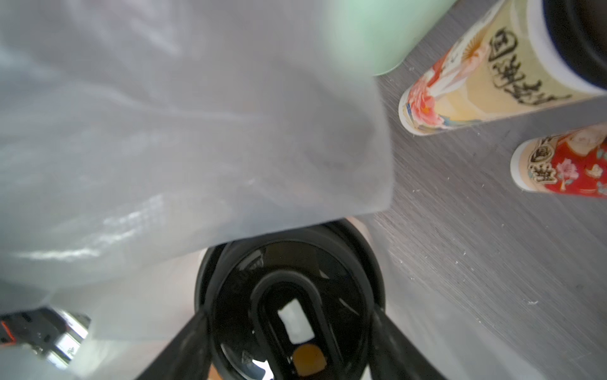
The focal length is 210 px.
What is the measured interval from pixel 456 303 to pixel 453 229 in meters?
0.088

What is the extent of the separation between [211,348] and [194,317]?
0.019 meters

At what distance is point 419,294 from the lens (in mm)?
267

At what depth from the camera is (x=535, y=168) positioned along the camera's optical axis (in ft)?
0.772

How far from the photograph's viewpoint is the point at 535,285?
26.8 centimetres

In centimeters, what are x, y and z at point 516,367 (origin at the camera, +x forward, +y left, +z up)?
(27.0, -28.6, -20.8)

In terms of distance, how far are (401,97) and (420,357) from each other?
25.6 centimetres

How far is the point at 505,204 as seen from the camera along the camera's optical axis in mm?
264

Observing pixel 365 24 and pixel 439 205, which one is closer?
pixel 365 24

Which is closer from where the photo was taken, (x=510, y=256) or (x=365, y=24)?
(x=365, y=24)

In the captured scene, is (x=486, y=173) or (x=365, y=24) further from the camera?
(x=486, y=173)

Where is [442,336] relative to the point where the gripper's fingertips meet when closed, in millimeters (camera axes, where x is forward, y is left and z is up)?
(174, -190, -121)

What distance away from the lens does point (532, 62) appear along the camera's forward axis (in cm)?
11.1

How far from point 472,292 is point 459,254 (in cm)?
4.8

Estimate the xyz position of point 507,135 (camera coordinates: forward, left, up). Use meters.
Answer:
(0.261, -0.266, 0.064)

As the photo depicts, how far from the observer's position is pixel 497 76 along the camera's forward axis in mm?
130

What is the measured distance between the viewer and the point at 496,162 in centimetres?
26.2

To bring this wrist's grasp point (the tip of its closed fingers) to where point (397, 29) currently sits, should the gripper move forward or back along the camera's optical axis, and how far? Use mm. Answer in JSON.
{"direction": "forward", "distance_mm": 76}

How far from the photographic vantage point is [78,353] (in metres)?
0.273

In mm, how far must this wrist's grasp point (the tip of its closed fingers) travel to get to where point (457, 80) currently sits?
188

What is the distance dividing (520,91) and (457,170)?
0.519 feet

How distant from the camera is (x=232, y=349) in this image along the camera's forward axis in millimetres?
89

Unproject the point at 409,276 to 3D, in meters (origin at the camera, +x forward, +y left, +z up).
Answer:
(0.267, -0.148, -0.099)

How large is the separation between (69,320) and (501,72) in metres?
0.491

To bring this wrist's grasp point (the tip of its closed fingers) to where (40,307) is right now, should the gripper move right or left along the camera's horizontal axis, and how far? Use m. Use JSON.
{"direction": "left", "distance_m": 0.323}
